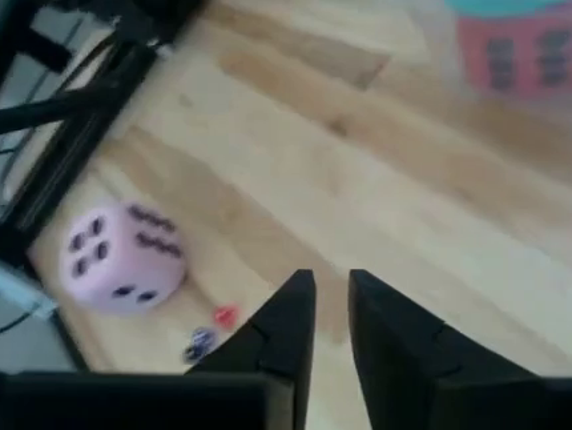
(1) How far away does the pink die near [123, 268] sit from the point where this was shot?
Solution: Approx. 348 millimetres.
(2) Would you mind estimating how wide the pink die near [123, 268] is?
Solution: Approx. 104 millimetres.
